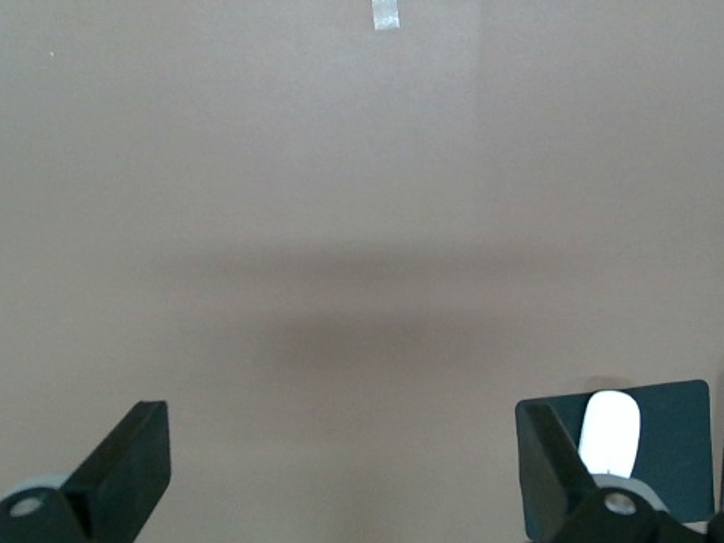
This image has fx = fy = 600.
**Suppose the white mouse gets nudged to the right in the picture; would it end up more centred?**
no

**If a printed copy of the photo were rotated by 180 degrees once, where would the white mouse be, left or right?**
left

